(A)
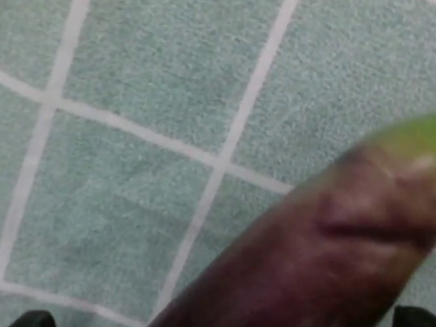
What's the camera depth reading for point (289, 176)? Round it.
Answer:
14 cm
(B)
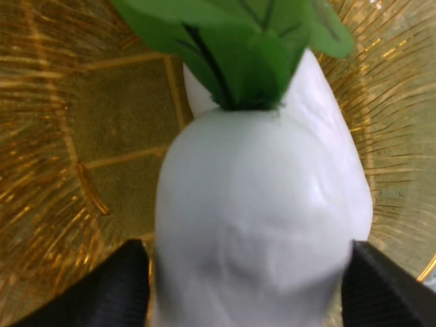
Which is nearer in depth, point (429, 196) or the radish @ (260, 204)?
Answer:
The radish @ (260, 204)
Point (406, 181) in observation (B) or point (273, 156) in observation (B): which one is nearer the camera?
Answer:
Point (273, 156) in observation (B)
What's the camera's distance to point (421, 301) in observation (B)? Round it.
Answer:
8 cm
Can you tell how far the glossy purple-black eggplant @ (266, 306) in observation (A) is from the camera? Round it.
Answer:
11 cm
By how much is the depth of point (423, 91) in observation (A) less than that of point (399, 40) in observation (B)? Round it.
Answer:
7 cm
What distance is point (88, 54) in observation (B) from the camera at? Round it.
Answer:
16 cm
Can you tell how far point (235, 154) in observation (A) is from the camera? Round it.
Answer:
14 cm
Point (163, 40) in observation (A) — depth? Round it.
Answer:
13 cm
